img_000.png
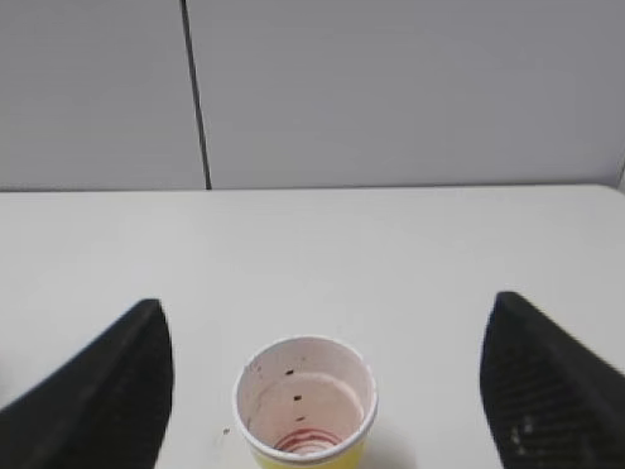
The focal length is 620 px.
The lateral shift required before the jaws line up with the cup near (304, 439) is 1.2 cm to the left.
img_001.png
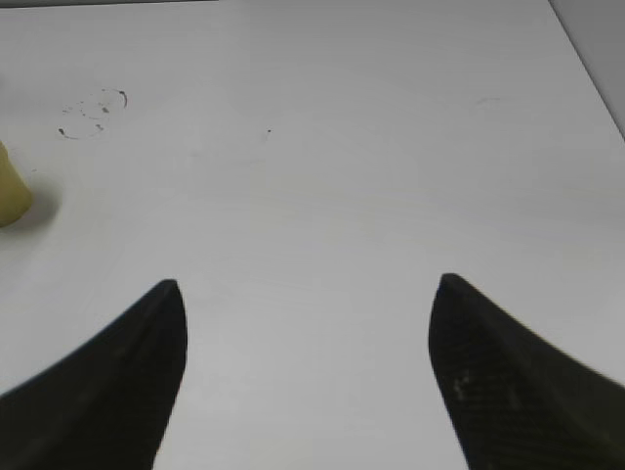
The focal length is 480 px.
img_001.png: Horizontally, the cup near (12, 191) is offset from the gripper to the left.
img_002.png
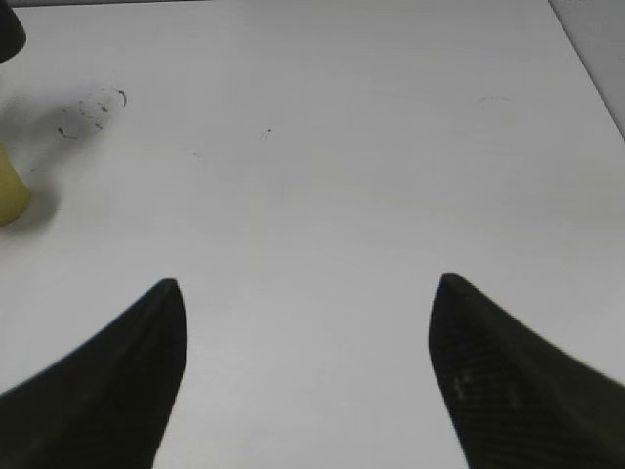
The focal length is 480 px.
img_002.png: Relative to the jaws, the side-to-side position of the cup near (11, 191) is 24.6 cm to the left.
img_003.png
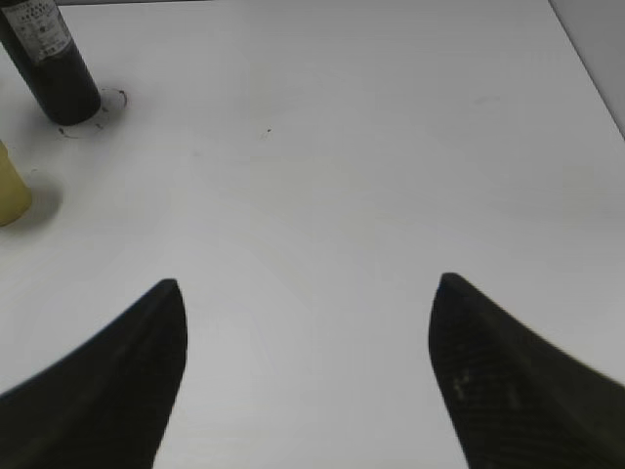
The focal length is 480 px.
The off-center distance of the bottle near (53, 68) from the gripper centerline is 21.7 cm to the left.
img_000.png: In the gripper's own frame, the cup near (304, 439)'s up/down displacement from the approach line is 18.8 cm down.
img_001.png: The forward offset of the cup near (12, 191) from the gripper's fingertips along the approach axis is 28.6 cm.
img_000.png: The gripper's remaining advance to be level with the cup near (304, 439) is 17.2 cm.
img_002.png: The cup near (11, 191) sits 40.6 cm from the camera.
